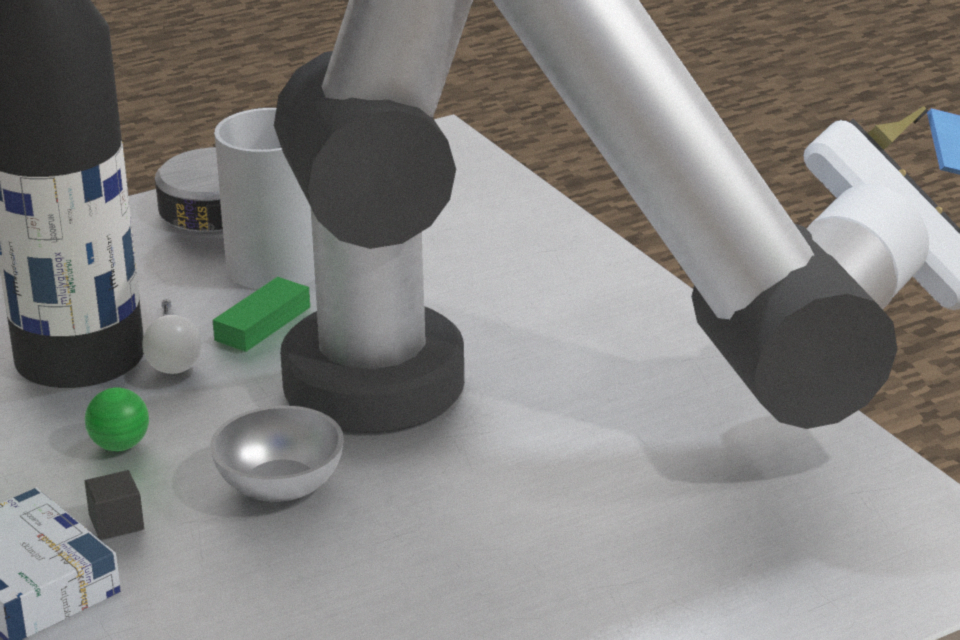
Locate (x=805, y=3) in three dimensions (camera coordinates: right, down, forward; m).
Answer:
(0.584, -0.567, 3.715)

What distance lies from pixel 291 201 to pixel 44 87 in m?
0.237

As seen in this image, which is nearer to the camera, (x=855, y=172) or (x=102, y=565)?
(x=102, y=565)

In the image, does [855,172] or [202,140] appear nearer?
[855,172]

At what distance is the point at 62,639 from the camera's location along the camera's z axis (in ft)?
3.747

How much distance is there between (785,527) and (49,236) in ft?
1.618

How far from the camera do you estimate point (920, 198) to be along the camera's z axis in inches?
52.96

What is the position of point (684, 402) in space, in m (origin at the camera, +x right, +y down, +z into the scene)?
(0.132, 0.053, 1.342)

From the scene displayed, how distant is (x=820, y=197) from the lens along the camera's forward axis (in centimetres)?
305.4

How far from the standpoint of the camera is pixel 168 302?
145.3 centimetres

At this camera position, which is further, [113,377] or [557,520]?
[113,377]

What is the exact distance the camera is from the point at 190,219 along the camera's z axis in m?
1.546

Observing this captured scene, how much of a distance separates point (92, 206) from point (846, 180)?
48.1cm

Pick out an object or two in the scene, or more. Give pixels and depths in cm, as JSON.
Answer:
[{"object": "mug", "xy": [261, 204], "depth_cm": 144.4}, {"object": "block", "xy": [114, 504], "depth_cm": 121.2}]

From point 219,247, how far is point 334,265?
0.270m

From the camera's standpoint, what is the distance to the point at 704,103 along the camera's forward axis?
1216mm

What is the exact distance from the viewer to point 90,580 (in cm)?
115.8

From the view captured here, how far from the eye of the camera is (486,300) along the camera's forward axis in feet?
4.794
